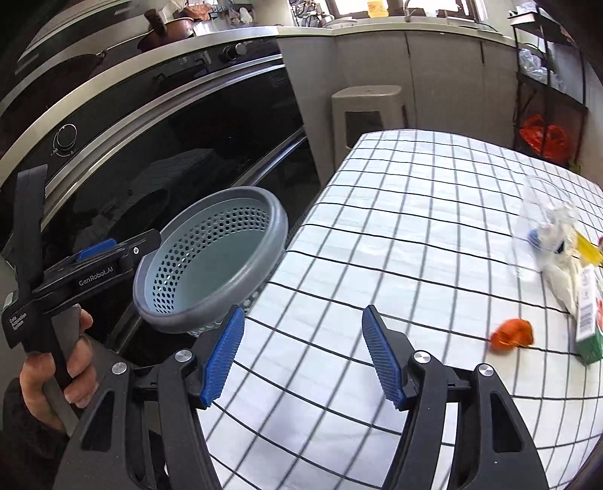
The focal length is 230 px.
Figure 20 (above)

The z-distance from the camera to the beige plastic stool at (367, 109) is 72.5 cm.
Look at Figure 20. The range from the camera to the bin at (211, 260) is 46.0 cm.
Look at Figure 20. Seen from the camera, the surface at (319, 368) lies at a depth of 17.8 cm.
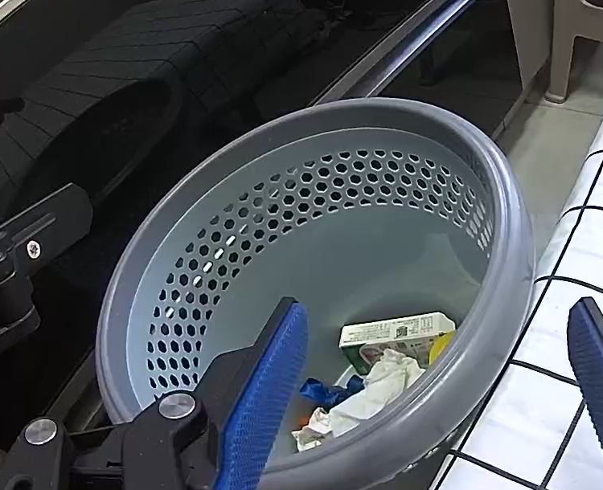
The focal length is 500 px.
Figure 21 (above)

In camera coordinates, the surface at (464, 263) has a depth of 35.9 cm.
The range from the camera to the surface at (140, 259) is 33.8 cm.
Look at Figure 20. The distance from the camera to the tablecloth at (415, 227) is 25.1 cm.
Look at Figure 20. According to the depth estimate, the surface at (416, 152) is 36.2 cm from the camera.
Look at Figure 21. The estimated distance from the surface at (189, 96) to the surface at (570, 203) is 31.4 cm.
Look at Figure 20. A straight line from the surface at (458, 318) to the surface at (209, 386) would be 20.0 cm long.
